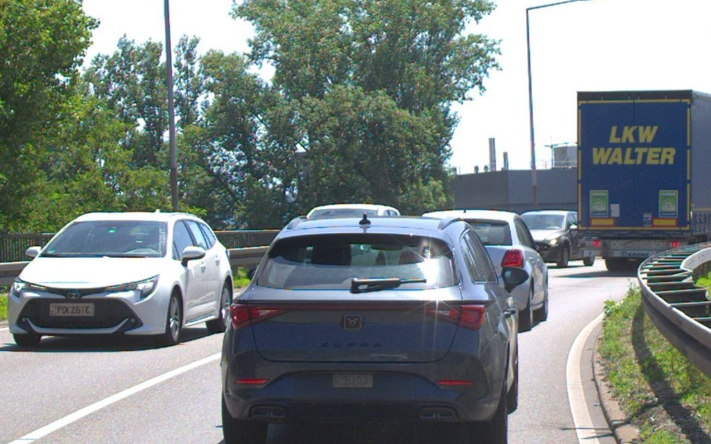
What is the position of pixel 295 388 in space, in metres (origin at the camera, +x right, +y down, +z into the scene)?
(-0.34, 0.93, 12.31)

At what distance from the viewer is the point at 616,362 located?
19700mm

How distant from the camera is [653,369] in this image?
57.0ft

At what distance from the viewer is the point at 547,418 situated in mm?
15612

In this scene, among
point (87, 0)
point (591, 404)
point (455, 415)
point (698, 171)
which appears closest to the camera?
point (455, 415)

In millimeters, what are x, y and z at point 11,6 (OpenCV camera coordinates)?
(-5368, -3348, 34320)

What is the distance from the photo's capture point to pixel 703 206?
155 ft

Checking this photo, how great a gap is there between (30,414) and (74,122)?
25087mm

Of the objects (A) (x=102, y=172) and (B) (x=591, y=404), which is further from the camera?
(A) (x=102, y=172)

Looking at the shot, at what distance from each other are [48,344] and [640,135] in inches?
1050

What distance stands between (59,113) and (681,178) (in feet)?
49.7

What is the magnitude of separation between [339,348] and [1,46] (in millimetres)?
22122

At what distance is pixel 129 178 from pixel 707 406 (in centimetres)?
3446

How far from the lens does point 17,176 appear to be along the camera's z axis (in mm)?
35562

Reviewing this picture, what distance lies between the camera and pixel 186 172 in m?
48.8

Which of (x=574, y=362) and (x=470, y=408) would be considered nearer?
(x=470, y=408)

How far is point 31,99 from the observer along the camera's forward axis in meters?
38.9

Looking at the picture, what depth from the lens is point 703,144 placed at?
1867 inches

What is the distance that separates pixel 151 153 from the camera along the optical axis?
159 ft

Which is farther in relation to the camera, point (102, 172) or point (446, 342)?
point (102, 172)

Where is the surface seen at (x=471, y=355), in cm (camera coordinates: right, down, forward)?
(65, 74, 1231)

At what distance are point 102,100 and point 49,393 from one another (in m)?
24.0

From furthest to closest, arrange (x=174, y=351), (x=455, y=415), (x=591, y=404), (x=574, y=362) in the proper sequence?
1. (x=174, y=351)
2. (x=574, y=362)
3. (x=591, y=404)
4. (x=455, y=415)
